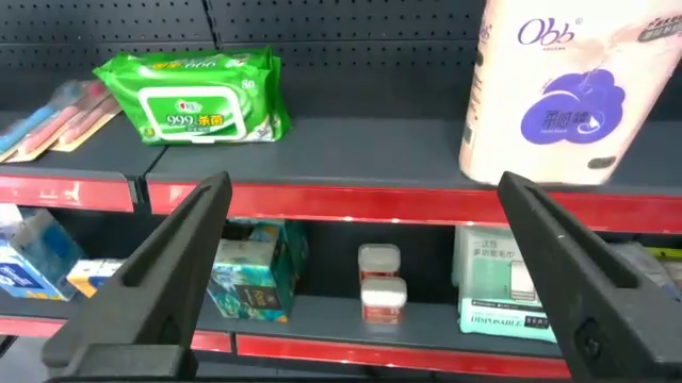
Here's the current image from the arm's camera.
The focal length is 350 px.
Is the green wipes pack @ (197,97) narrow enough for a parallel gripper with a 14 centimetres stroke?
yep
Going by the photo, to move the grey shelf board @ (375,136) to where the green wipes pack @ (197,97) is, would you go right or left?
left
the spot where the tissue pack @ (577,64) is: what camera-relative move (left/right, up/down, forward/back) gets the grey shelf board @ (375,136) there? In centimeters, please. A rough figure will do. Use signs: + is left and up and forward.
[-15, 3, -16]
